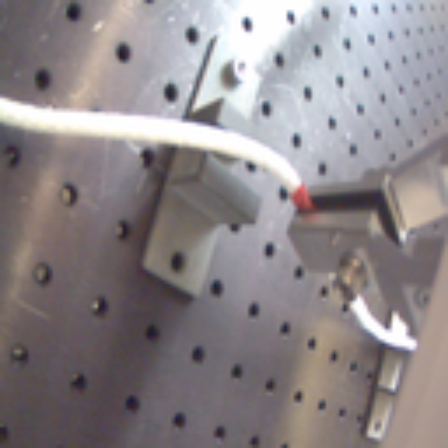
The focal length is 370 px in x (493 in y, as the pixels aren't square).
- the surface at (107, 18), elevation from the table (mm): 0
